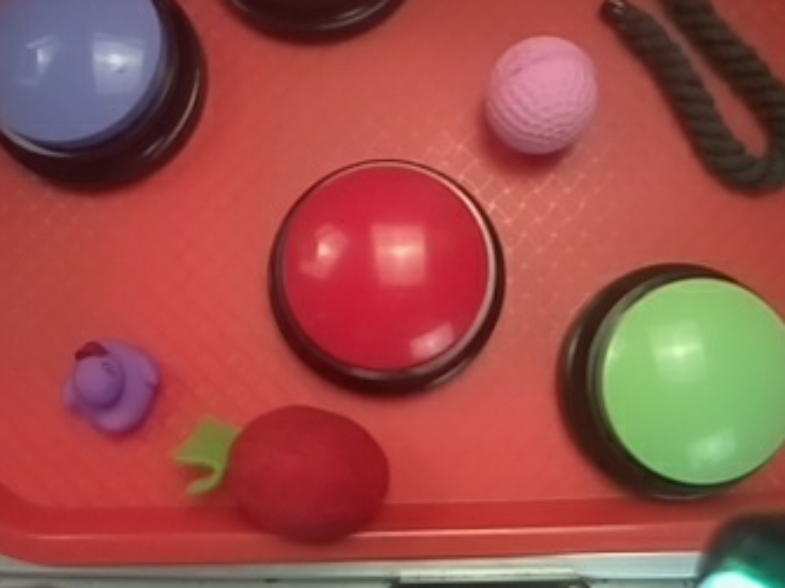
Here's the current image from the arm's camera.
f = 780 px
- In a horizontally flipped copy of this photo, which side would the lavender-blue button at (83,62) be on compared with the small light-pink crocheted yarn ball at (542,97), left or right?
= right
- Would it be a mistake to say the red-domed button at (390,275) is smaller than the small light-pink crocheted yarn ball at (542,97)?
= yes
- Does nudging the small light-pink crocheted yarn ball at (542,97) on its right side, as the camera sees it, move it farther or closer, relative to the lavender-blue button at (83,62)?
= closer
